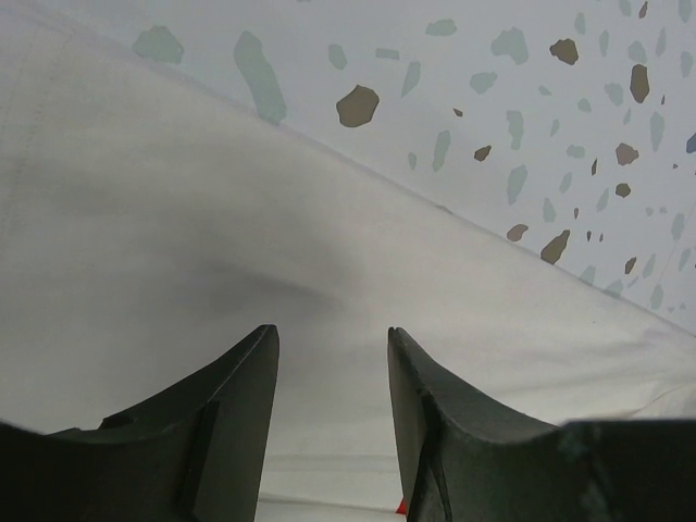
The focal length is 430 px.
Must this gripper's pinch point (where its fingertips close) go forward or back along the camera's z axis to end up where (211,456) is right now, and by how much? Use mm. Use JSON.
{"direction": "back", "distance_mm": 73}

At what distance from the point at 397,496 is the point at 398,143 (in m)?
0.185

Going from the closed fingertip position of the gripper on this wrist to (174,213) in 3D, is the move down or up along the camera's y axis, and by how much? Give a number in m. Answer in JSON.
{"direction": "up", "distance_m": 0.042}

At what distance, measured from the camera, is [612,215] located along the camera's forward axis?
0.249 m

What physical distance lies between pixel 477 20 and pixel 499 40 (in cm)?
1.5

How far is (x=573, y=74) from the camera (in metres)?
0.210

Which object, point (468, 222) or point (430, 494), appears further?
point (468, 222)

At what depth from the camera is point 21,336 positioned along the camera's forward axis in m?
0.137

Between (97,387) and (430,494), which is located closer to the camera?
(430,494)

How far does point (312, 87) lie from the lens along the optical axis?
0.516 ft

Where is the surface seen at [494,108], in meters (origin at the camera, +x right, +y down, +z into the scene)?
(0.064, -0.072, 0.195)

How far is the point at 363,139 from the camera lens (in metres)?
0.171

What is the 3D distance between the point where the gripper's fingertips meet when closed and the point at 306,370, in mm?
45

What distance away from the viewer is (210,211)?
152 mm

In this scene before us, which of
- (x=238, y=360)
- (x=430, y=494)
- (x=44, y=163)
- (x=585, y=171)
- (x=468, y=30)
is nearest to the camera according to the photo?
(x=430, y=494)

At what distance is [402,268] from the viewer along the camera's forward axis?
0.194 m

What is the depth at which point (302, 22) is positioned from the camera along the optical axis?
15.0cm

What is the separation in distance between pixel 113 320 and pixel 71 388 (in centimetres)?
2.8

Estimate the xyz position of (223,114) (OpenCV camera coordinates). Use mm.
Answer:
(-46, -52, 147)

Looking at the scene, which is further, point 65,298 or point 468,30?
point 468,30

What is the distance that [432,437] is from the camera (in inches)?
2.77

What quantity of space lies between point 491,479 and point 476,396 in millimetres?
38

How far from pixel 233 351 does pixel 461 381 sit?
2.37 inches

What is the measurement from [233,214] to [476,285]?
0.414ft

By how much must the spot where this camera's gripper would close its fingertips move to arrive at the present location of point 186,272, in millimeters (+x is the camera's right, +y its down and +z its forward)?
(-53, -22, 6)

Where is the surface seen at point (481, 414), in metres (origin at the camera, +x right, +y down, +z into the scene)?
(0.023, 0.027, 0.075)

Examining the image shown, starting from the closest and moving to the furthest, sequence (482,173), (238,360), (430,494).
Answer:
(430,494) → (238,360) → (482,173)
